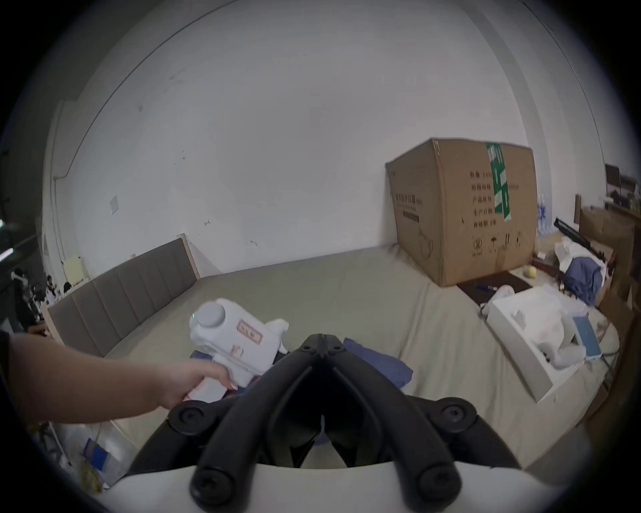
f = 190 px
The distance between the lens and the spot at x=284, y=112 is 94.4 centimetres.
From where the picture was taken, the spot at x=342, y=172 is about 105.0 centimetres away.
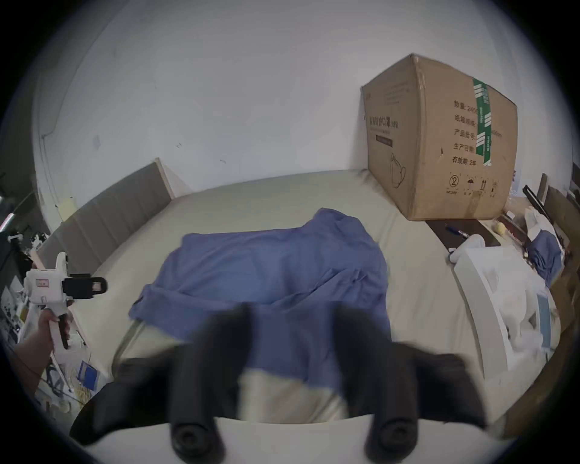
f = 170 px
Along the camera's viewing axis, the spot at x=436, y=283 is 27.2 centimetres out.
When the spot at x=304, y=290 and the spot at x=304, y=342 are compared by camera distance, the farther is the spot at x=304, y=290.
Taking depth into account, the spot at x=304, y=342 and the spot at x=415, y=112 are 58.7 centimetres apart.
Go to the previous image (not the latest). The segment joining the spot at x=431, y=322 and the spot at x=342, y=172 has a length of 92.7 centimetres.
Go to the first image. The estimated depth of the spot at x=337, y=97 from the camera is 88.8 centimetres.
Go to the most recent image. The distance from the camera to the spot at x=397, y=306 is 26.3 centimetres.
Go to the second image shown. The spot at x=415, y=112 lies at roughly 30.3 centimetres from the camera.
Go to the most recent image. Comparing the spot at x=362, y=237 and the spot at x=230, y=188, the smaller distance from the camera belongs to the spot at x=362, y=237.
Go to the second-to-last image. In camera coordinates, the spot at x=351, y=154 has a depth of 100.9 centimetres.
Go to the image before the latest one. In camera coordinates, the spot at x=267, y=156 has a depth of 104.7 centimetres.
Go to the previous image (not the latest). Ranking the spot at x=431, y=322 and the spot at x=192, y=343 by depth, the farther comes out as the spot at x=192, y=343.
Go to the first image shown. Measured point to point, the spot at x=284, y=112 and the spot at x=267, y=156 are 30.9 centimetres apart.
